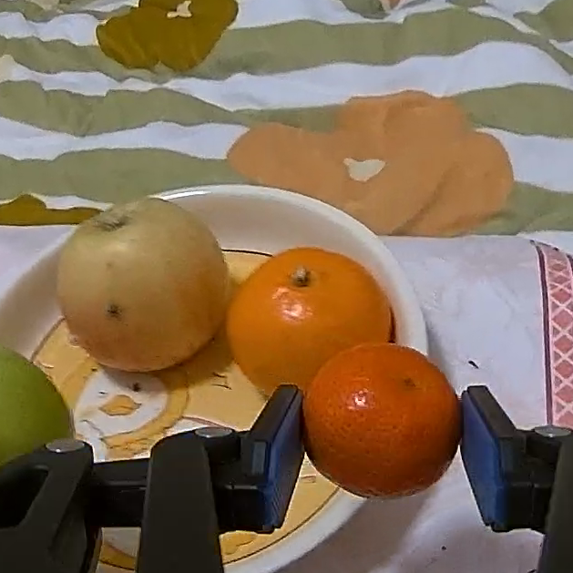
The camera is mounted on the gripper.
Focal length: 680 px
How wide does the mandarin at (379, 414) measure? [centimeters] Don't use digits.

Three centimetres

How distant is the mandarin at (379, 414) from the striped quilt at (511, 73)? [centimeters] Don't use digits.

Sixty-three centimetres

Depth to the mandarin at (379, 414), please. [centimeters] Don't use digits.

Twelve centimetres

